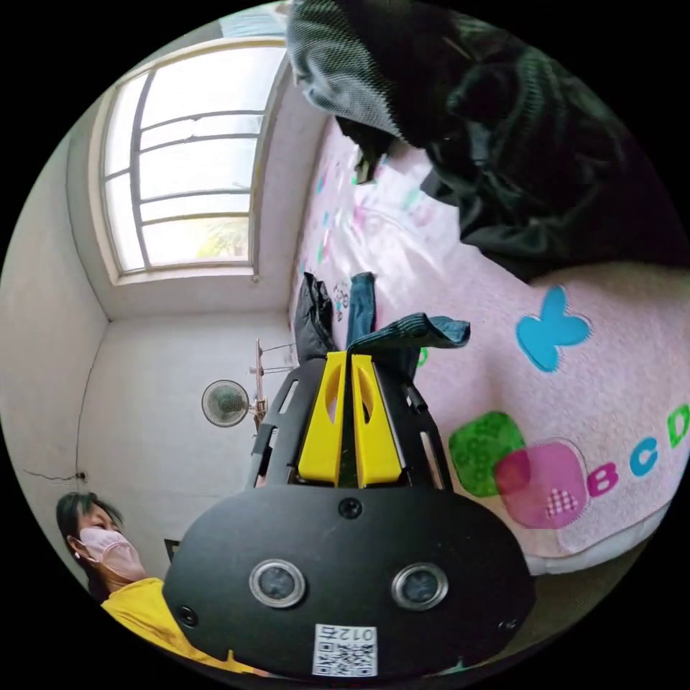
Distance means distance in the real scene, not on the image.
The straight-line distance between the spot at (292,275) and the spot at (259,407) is 177.4 cm.
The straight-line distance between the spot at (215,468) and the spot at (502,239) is 230.7 cm.
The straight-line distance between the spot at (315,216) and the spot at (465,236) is 138.4 cm.
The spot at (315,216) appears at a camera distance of 129.3 cm.
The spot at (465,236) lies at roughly 25.4 cm from the camera.
